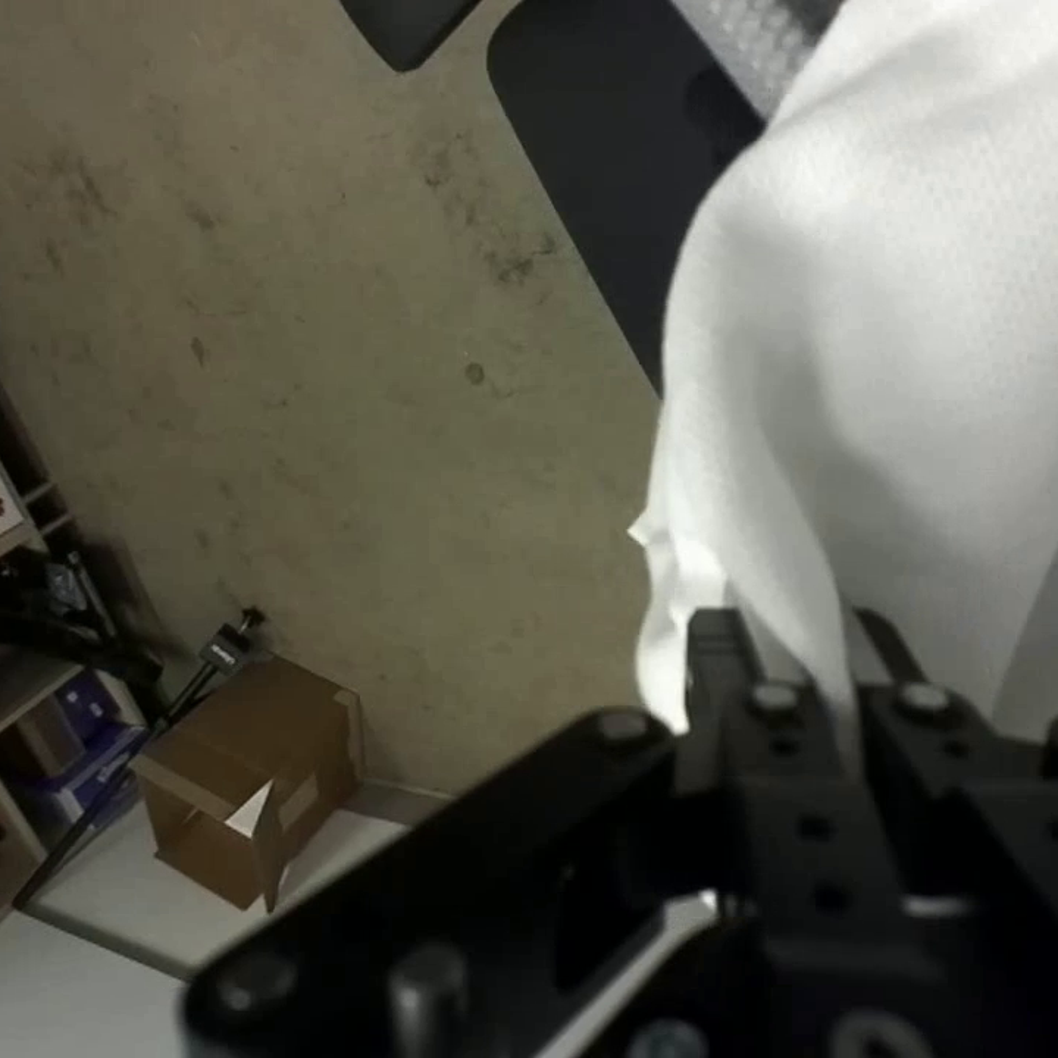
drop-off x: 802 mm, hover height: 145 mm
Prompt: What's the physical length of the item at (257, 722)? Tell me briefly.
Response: It's 49 centimetres long.

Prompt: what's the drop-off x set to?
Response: 802 mm

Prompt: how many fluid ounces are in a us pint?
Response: There are 16 us fluid ounces in a us pint.

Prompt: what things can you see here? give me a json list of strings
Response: ["gripper", "white fabric", "cardboard box", "shelves", "floor"]

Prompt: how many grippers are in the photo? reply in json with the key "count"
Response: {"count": 1}

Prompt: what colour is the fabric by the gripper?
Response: The fabric is white.

